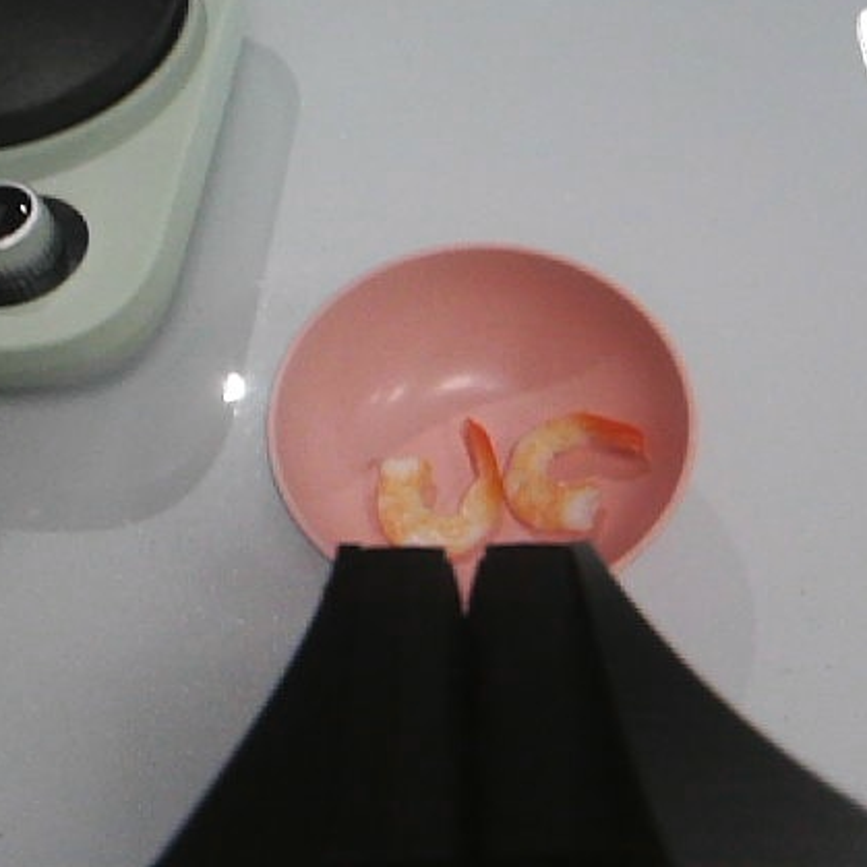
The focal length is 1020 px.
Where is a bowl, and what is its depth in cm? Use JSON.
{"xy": [505, 338], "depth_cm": 38.1}
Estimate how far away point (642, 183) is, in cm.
45.6
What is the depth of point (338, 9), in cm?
52.8
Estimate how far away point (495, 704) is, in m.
0.09
